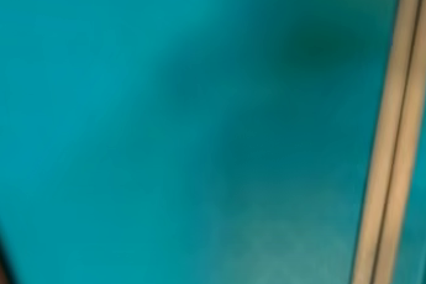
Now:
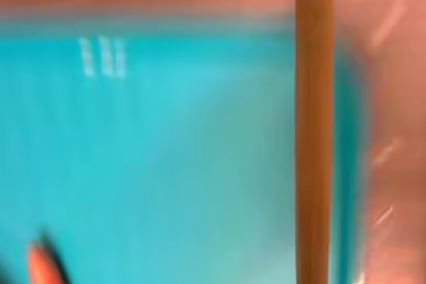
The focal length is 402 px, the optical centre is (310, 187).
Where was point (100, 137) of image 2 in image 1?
[57, 5]
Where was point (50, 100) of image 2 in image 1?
out of view
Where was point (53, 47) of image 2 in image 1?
out of view
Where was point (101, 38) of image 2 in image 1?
out of view
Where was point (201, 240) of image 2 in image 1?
[221, 194]
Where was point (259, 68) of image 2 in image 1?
out of view
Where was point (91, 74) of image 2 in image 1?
out of view
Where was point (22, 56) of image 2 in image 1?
out of view
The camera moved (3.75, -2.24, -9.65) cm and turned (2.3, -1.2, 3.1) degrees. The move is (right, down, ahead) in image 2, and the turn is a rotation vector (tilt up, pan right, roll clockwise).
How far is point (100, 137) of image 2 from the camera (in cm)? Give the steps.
Same point in image 1: (57, 5)
Lens distortion: small
Corrected for the turn = (57, 5) rotated by (-2.3, 1.2, -3.1) degrees = (64, 39)
Parallax in y = 39 − 137 = -98 px
Pixels from centre = 39 − 187 = -148 px
Depth = (focal length × move down − pixels from centre × move ahead) ÷ parallax = (402 × (-2.24) − (-148) × (-9.65)) ÷ (-98) = (-900.48 − 1428.2) ÷ (-98) = -2328.68 ÷ (-98) = 23.8 cm
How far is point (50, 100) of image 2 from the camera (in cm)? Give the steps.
Same point in image 1: out of view, so can't triangulate
Estimated depth ≈ 23.2 cm
